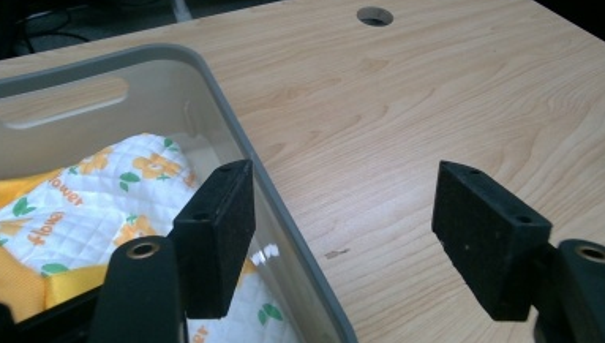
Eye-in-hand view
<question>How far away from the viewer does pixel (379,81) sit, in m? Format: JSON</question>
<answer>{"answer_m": 0.37}</answer>
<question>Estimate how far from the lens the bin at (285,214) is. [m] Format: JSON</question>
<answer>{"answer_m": 0.17}</answer>
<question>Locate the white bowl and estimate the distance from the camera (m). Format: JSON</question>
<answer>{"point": null, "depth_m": null}</answer>
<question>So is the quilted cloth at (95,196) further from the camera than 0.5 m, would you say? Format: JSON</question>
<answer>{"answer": false}</answer>
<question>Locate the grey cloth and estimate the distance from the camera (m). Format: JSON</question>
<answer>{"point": null, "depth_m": null}</answer>
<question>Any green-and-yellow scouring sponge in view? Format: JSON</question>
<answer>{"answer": false}</answer>
